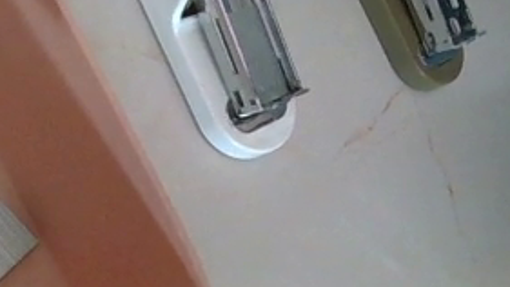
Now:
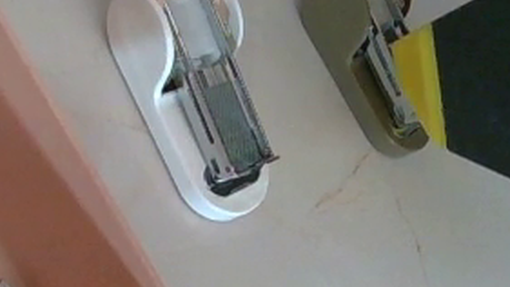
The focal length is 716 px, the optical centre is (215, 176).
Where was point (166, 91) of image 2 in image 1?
[186, 16]
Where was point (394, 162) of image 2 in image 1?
[426, 98]
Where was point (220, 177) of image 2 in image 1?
[244, 110]
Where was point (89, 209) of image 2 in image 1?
[101, 140]
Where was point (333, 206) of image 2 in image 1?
[362, 146]
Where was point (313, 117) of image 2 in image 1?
[343, 49]
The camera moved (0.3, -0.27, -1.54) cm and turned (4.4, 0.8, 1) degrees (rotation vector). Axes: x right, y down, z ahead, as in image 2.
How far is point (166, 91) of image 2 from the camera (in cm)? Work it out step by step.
Same point in image 1: (186, 16)
Lens distortion: small
Corrected for the turn = (186, 16) rotated by (-4.4, -0.8, -1) degrees = (174, 73)
Shift in y = 73 - 91 = -18 px
Pixels from centre = 73 - 176 = -103 px
Depth = (focal length × move down - pixels from centre × move ahead) / shift = (716 × (-0.27) - (-103) × (-1.54)) / (-18) = (-193.32 - 158.62) / (-18) = -351.94 / (-18) = 19.6 cm
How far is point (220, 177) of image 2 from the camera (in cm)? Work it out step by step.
Same point in image 1: (244, 110)
Lens distortion: small
Corrected for the turn = (244, 110) rotated by (-4.4, -0.8, -1) degrees = (233, 165)
Shift in x = 233 - 220 = 13 px
Pixels from centre = 233 - 215 = 18 px
Depth = (focal length × move right - pixels from centre × move ahead) / shift = (716 × 0.3 - 18 × (-1.54)) / 13 = (214.8 - (-27.72)) / 13 = 242.52 / 13 = 18.7 cm
